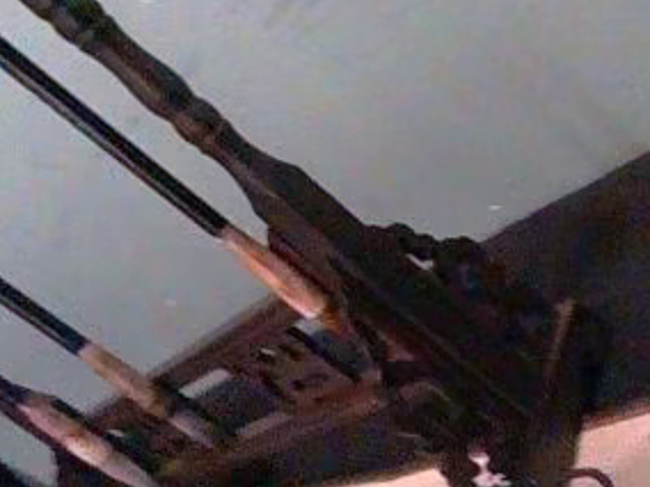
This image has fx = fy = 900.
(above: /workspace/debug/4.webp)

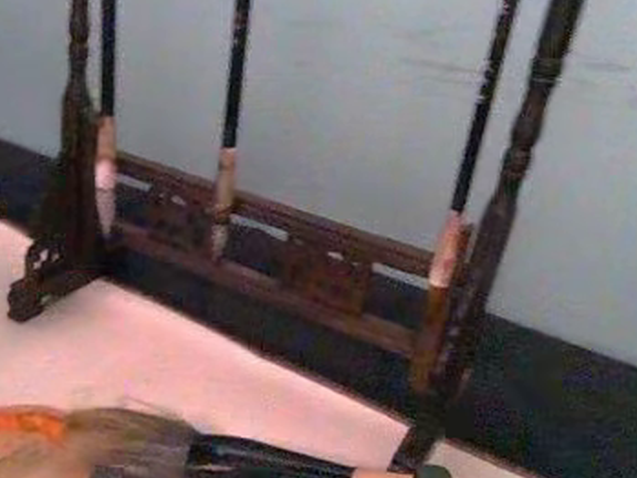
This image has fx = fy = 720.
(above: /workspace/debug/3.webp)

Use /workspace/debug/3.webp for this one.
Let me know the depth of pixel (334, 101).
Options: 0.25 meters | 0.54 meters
0.54 meters
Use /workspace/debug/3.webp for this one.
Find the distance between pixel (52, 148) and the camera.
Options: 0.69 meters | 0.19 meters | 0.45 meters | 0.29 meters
0.69 meters
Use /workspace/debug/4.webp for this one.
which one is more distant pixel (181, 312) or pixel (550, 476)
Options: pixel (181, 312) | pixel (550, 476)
pixel (181, 312)
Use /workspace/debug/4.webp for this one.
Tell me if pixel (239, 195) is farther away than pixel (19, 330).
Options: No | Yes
No
